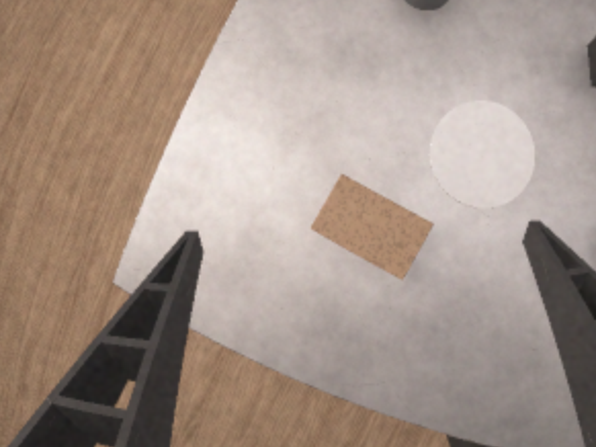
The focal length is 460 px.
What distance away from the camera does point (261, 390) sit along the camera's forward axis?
134.1cm

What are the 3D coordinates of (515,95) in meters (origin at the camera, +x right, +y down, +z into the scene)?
(0.206, -0.116, 0.385)

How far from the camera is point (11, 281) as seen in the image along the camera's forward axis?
5.008 feet

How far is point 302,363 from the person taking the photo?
0.414 m

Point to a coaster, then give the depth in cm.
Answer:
(482, 154), 38.6 cm

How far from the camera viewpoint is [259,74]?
431mm

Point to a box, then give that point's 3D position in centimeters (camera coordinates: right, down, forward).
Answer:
[371,226], at (5.8, 0.3, 36.0)

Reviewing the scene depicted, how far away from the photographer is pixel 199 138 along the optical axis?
43.9 centimetres

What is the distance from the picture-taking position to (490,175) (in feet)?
1.261

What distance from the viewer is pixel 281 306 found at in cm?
41.9

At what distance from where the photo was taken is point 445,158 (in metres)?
0.392
